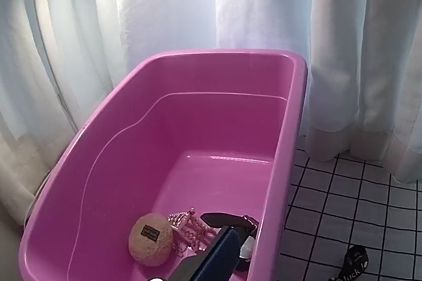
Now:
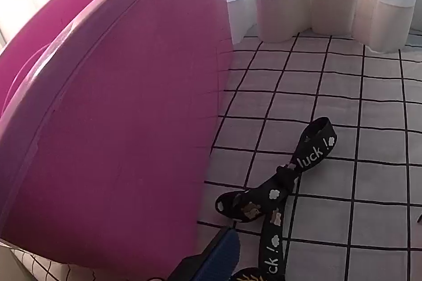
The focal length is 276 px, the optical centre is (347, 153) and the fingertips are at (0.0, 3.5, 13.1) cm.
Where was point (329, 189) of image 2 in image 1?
out of view
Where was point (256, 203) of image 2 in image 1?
out of view
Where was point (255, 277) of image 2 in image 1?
out of view
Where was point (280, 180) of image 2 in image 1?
out of view
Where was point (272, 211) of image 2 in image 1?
out of view
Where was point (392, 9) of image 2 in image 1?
[417, 156]
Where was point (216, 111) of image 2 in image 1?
[279, 225]
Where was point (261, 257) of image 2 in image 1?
out of view
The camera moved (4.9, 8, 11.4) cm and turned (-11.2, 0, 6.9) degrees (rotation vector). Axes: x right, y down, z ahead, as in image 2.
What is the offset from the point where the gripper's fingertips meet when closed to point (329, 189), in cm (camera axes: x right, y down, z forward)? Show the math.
Same point in image 1: out of view, so can't triangulate
Depth by eye ≈ 23.1 cm
Right of the camera = (x - centre x) · depth / focal length = (329 - 347) · 23.1 / 276 = -1.5 cm
Down from the camera = (y - centre y) · depth / focal length = (189 - 153) · 23.1 / 276 = 3.0 cm
From the fingertips = (right, down, depth) - fingertips = (-1.5, 3.0, 23.1) - (0.0, 3.5, 13.1) = (-1.5, -0.5, 10.0) cm
If I closed now, would that point be between the fingertips? no
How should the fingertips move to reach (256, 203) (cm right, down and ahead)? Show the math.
Same point in image 1: out of view, so can't triangulate
Depth by eye ≈ 19.6 cm
Right of the camera ≈ -6.8 cm
Down from the camera ≈ 3.7 cm
From the fingertips = (right, down, depth) - fingertips = (-6.8, 3.7, 19.6) - (0.0, 3.5, 13.1) = (-6.8, 0.2, 6.5) cm
If I closed now, would that point be between the fingertips? no
